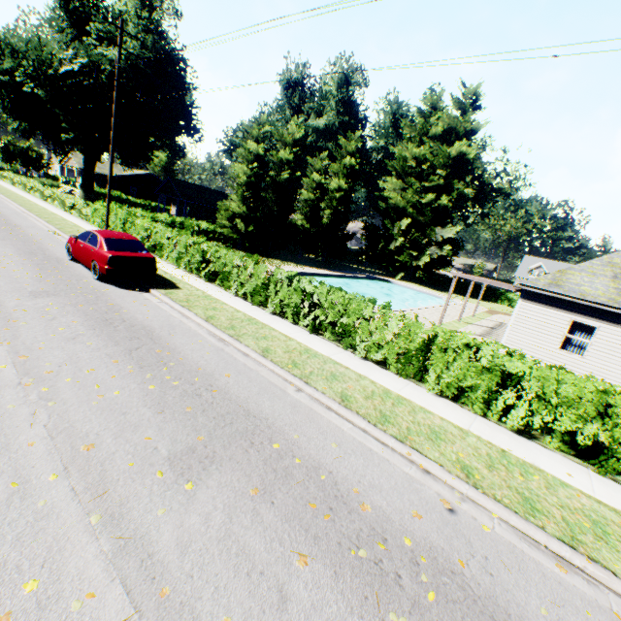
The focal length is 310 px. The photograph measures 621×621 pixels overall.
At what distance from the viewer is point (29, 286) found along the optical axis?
30.4ft

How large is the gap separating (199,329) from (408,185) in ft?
130

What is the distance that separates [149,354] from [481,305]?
3759 centimetres

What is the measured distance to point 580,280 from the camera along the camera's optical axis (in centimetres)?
1404

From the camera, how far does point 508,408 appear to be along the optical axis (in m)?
8.09

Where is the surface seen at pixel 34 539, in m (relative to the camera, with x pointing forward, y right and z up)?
(3.06, -2.72, -2.26)

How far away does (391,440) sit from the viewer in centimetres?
593

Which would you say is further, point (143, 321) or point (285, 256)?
point (285, 256)

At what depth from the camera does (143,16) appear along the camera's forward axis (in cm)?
2962

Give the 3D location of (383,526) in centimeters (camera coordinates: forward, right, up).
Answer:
(417, 98, -290)

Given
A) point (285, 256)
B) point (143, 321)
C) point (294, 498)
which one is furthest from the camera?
point (285, 256)

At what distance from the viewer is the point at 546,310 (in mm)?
14328

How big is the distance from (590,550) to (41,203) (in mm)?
40997

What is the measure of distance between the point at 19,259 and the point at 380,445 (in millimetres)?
14139

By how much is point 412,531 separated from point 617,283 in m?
15.7

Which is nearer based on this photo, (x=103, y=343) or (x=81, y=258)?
(x=103, y=343)

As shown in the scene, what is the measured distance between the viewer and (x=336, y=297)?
34.3ft

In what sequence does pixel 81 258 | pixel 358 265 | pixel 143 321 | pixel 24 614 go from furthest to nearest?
pixel 358 265 → pixel 81 258 → pixel 143 321 → pixel 24 614

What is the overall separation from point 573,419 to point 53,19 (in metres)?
49.2

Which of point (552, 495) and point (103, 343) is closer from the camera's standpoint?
point (552, 495)

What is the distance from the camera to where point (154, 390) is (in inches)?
230

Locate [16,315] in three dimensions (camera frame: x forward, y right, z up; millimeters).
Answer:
(7355, -6953, -126)

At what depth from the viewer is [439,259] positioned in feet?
134
